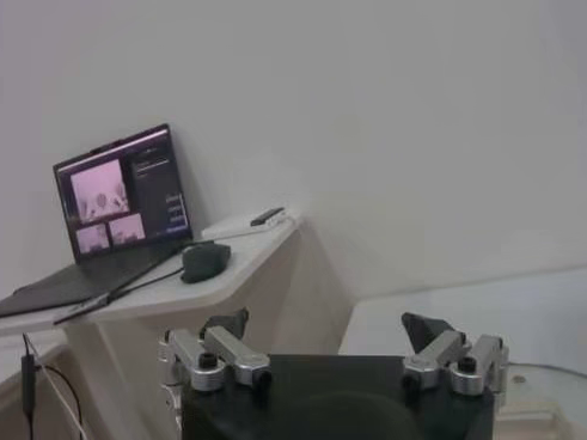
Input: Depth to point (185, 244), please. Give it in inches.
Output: 30.3 in.
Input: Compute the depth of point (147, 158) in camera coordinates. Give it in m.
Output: 0.851 m.
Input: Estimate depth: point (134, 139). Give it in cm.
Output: 85.6 cm.
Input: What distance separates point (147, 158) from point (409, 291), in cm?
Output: 60.7 cm.
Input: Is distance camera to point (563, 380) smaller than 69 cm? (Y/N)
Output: Y.
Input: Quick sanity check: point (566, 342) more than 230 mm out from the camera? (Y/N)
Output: Y.
